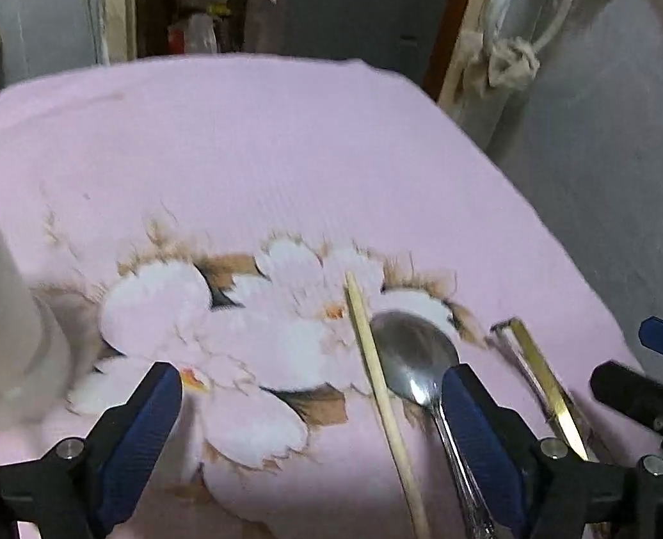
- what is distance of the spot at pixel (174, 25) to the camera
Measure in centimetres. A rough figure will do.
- Roughly 125 cm
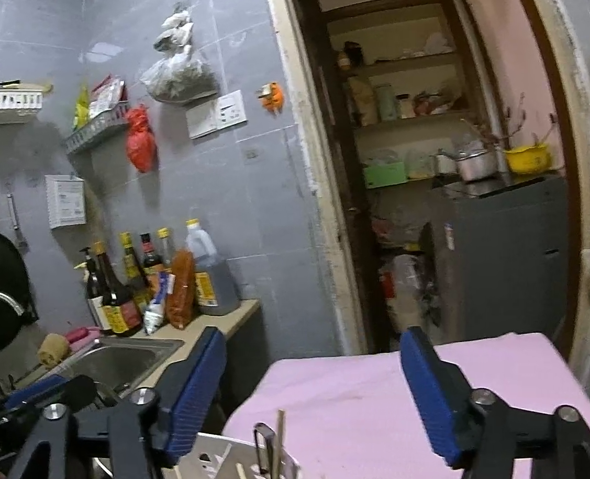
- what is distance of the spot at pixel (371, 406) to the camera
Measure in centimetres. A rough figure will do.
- Roughly 36 cm
